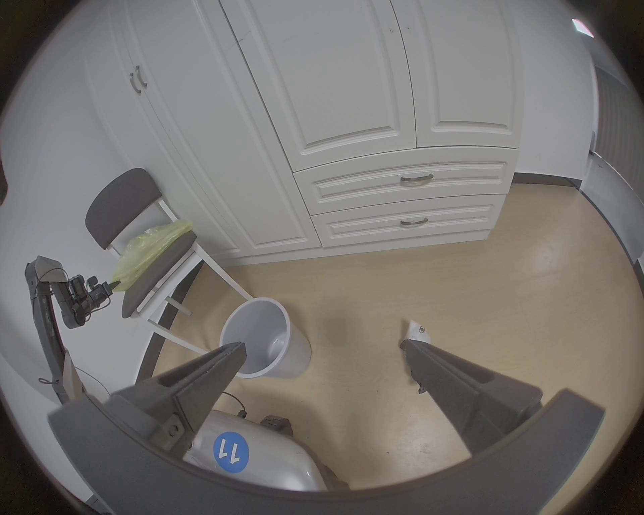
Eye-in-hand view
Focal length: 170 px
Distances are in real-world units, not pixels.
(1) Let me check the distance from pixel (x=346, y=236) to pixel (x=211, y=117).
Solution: 66.6 cm
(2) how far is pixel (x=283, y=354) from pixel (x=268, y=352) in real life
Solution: 30.3 cm
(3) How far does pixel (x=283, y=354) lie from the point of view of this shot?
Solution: 36.6 cm
